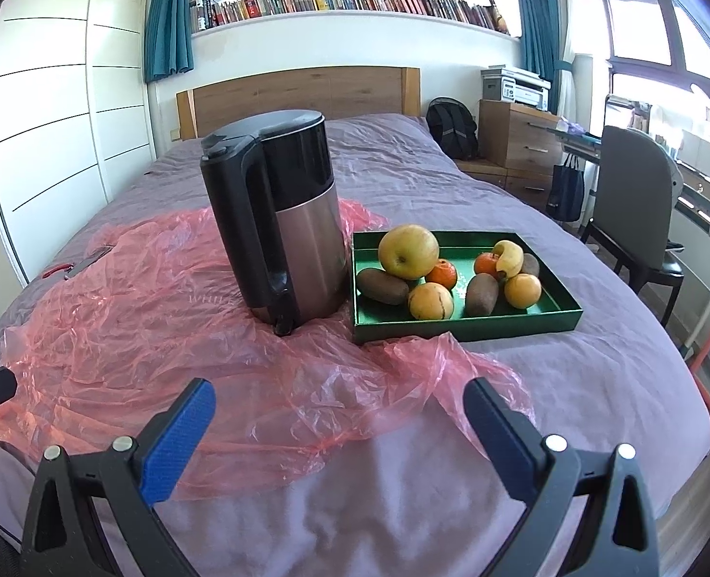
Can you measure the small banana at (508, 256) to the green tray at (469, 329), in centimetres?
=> Approximately 13.0 cm
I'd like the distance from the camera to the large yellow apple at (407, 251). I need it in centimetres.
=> Approximately 34.1 cm
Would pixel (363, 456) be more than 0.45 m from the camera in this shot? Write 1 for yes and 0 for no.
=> 0
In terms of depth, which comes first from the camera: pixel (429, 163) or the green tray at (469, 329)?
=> The green tray at (469, 329)
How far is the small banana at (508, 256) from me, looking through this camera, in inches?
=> Approximately 14.0 in
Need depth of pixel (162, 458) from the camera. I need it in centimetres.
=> Approximately 6.1 cm
